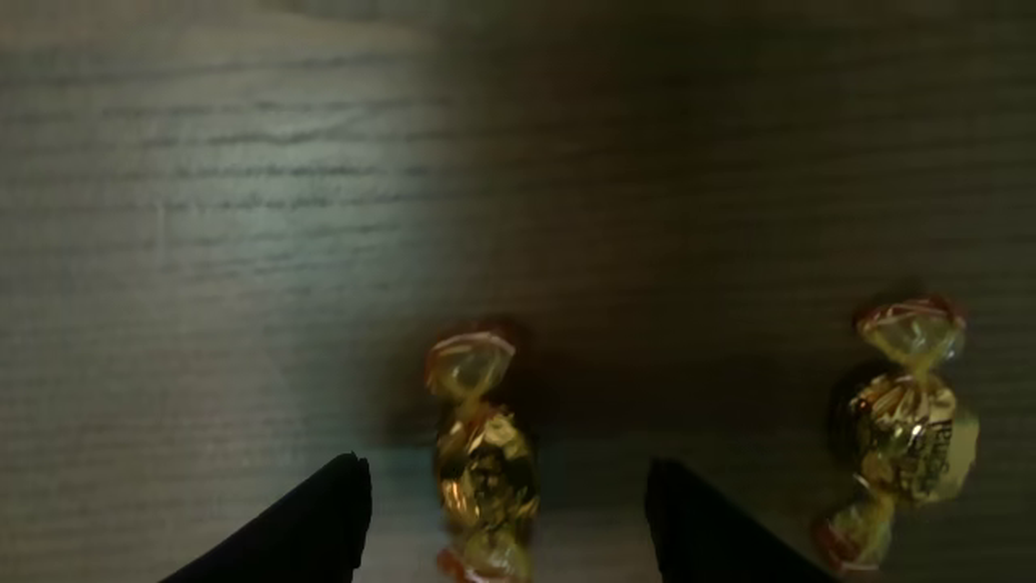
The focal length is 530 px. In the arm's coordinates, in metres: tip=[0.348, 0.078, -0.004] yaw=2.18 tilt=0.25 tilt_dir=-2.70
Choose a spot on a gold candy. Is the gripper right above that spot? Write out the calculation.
Gold candy: at (483, 462)
Where the gripper would land: (516, 459)
Error right in the picture ≈ -0.007 m
Error up in the picture ≈ 0.001 m
Picture right, in the arm's axes = (cos(yaw), sin(yaw)) = (cos(2.18), sin(2.18)) = (-0.572, 0.820)
Picture up, in the arm's axes = (-sin(yaw), cos(yaw)) = (-0.820, -0.572)
Move = error right * picture right + error up * picture up = -0.007 * (-0.572, 0.820) + 0.001 * (-0.820, -0.572) = (0.003, -0.006) m
New position = tip + move = (0.348, 0.078) + (0.003, -0.006) = (0.351, 0.072) m
Distance to move = sqrt(0.003^2 + (-0.006)^2) = 0.007 m
Lined up (within 0.02 m)? 0.007 < 0.02, so yes
